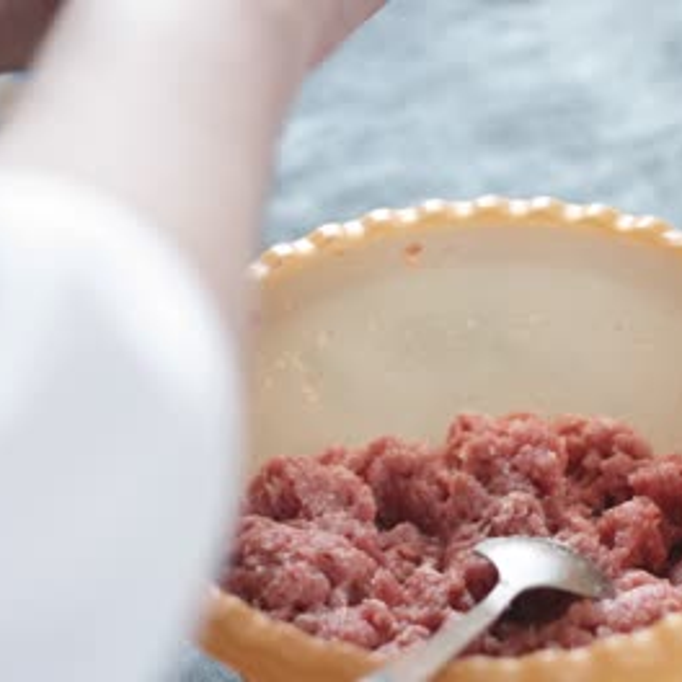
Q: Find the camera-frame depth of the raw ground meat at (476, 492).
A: Somewhere near 73.0 cm.
